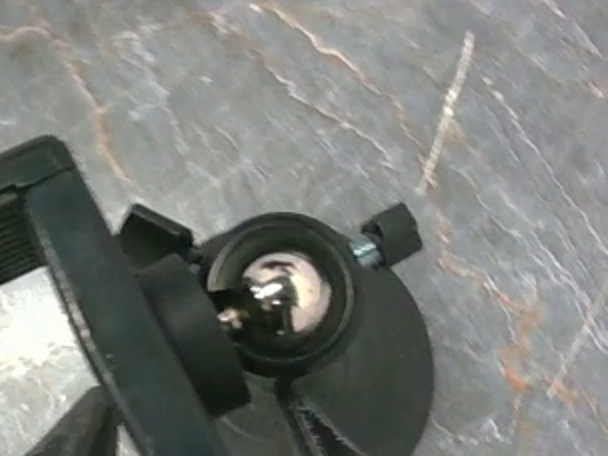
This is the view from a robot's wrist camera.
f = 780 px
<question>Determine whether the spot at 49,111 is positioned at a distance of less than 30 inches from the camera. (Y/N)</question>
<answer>Y.</answer>
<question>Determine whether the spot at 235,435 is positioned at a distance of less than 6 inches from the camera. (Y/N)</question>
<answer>N.</answer>
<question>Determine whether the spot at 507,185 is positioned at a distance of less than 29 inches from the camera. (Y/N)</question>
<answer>Y.</answer>
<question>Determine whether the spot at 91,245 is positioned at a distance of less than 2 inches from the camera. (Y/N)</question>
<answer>N.</answer>
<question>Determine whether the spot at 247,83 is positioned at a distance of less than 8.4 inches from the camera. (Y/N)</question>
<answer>N.</answer>
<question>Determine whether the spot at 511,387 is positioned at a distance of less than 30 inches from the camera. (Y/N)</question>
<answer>Y.</answer>
